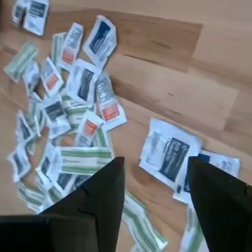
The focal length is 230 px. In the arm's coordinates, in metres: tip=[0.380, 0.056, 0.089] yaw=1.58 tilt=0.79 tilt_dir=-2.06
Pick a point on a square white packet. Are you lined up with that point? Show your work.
Square white packet: at (167, 155)
Where the gripper would land if lowered straight down: (229, 148)
Offset right in the picture ≈ -0.055 m
Offset up in the picture ≈ -0.010 m
Picture right, in the arm's axes = (cos(yaw), sin(yaw)) = (cos(1.58), sin(1.58)) = (-0.009, 1.000)
Picture up, in the arm's axes = (-sin(yaw), cos(yaw)) = (-1.000, -0.009)
Move = offset right · picture right + offset up · picture up = -0.055 · (-0.009, 1.000) + (-0.010) · (-1.000, -0.009) = (0.010, -0.055) m
Target = tip + move = (0.380, 0.056) + (0.010, -0.055) = (0.390, 0.001) m
Length of the move = √(0.010² + (-0.055)²) = 0.056 m
Lined up (within 0.02 m)? 0.056 ≥ 0.02, so no
